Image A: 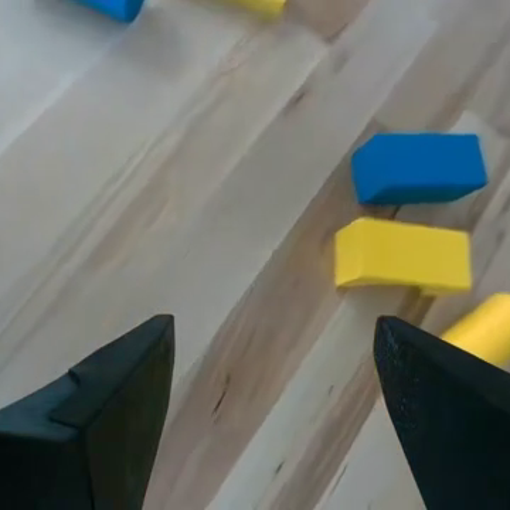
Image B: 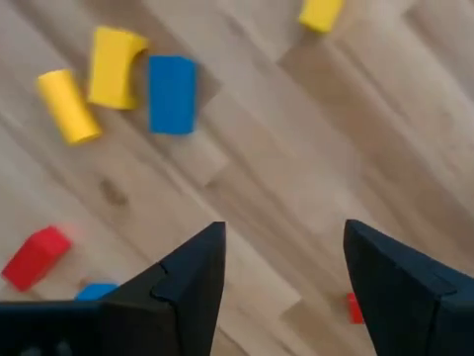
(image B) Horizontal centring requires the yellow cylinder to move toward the right.
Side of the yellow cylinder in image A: right.
